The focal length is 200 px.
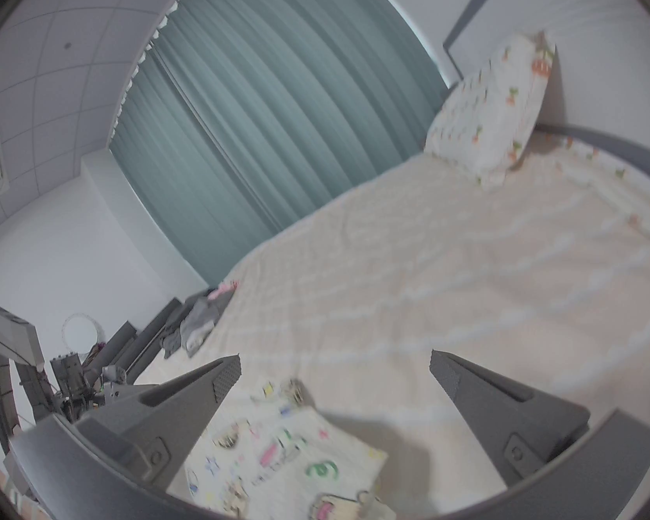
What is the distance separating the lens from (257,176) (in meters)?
1.574

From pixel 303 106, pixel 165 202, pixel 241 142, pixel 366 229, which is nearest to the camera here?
pixel 366 229

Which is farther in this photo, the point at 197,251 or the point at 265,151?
the point at 197,251

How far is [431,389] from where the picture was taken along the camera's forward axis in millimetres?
158

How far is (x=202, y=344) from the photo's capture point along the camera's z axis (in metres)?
0.632

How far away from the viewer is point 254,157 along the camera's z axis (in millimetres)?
1491

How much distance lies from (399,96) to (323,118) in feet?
1.773

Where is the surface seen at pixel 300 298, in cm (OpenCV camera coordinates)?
(-5.8, 9.1, 47.1)

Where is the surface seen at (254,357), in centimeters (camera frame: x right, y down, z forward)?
(-14.6, 20.2, 38.3)

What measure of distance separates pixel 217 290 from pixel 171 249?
205.7 centimetres

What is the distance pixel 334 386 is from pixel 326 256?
392 millimetres

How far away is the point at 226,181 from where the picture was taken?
5.445ft

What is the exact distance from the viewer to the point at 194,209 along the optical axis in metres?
1.930

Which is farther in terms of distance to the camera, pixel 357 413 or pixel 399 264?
pixel 399 264

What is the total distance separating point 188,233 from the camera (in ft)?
7.035

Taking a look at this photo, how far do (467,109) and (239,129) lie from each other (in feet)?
5.159

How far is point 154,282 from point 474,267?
2974 mm

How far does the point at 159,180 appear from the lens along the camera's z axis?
5.958 ft

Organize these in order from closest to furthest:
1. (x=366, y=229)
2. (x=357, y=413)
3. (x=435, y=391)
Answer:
(x=435, y=391)
(x=357, y=413)
(x=366, y=229)

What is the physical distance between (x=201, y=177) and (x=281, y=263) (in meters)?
1.549

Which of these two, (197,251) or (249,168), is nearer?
(249,168)

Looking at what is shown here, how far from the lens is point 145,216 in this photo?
6.938 feet

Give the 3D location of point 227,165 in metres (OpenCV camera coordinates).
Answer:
(-0.860, -0.821, 1.568)
